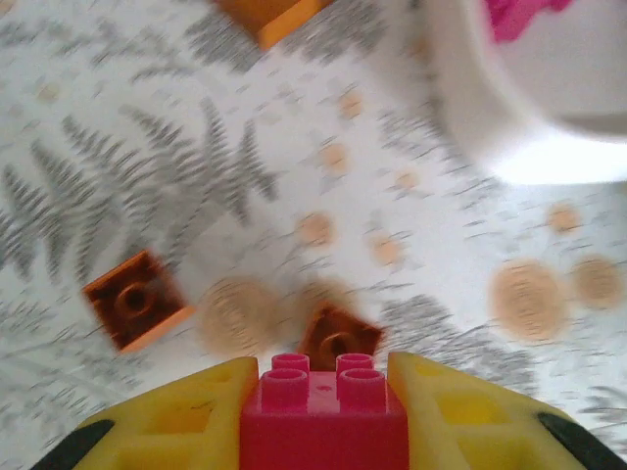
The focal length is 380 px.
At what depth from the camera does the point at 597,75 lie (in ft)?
0.781

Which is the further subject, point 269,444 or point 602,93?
point 602,93

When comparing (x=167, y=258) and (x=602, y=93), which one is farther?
(x=602, y=93)

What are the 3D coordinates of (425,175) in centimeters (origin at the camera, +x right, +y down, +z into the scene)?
(6.0, -3.3, 21.0)

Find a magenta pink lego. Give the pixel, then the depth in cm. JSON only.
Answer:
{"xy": [323, 416], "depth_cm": 6.7}

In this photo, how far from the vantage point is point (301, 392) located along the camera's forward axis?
0.073 metres

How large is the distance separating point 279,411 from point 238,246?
0.417 feet

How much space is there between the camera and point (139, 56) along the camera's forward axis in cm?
21.5

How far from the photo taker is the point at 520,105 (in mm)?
149

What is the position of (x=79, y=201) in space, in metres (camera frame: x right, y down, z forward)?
(-0.118, -0.017, 0.189)

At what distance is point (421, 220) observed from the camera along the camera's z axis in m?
0.203

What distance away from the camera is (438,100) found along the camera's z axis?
0.225 metres

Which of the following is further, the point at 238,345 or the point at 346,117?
the point at 346,117

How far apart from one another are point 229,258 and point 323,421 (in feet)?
0.428

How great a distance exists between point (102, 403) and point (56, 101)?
157 millimetres

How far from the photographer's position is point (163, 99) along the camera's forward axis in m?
0.209

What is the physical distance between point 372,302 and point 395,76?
0.135 meters

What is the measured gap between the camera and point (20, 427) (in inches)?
6.29
